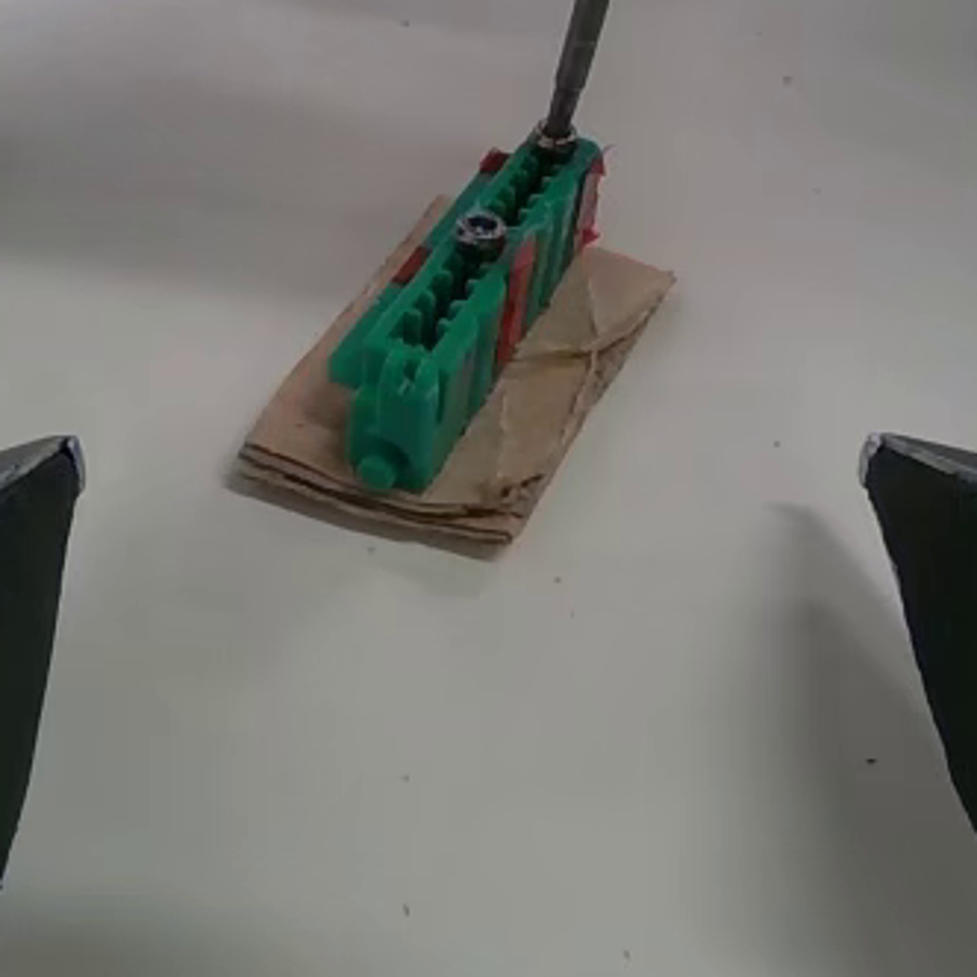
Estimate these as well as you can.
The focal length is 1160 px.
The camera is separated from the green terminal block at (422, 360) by 0.101 meters.
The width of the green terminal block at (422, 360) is 0.013 meters.
